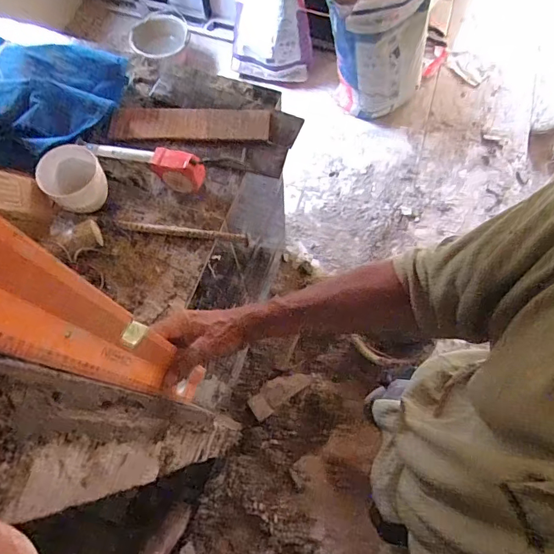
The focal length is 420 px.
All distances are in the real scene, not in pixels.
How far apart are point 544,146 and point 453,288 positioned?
65.81 inches

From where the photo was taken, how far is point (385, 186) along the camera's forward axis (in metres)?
1.629

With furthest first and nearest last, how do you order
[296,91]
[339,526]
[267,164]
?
[296,91] → [339,526] → [267,164]

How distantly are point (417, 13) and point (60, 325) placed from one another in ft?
4.979

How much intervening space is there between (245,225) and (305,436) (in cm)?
74.0

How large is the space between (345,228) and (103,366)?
51.74 inches

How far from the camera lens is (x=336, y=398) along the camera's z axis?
134.0 cm

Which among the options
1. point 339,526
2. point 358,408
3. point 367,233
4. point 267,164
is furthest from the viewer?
point 367,233

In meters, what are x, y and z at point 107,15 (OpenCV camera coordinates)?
(-0.829, -1.277, 2.050)

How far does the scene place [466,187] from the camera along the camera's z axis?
1.657m

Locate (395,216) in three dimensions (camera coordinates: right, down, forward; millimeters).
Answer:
(450, -228, 1586)

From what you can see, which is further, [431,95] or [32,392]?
[431,95]

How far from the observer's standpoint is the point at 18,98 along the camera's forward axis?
70.7 centimetres

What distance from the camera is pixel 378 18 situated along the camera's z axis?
1.302 m

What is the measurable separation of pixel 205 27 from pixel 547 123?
1.541 meters

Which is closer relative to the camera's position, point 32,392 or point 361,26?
point 32,392

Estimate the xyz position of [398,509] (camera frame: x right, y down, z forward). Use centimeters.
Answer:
(13.1, 25.2, 45.4)

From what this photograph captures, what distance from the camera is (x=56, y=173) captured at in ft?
2.269

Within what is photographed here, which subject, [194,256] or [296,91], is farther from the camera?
[296,91]

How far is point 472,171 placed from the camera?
5.558ft

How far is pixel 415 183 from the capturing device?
1.655 meters

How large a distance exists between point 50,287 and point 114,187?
556 mm

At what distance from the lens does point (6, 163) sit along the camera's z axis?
750mm
